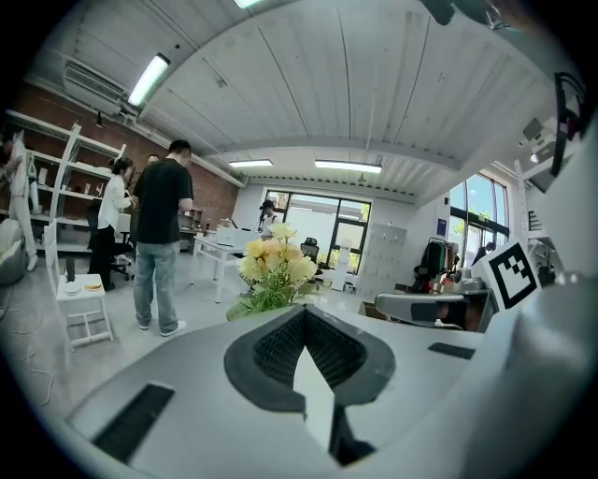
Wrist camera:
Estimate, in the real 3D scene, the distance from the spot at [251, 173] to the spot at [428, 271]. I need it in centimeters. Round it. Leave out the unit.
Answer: 567
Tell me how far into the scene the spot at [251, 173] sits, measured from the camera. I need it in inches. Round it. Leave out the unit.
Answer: 165
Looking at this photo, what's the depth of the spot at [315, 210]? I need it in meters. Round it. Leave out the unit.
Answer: 4.16
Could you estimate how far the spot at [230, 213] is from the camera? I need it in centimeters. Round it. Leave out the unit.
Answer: 439
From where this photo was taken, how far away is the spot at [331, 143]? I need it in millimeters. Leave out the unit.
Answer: 2007
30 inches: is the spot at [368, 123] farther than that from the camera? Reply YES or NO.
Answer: YES
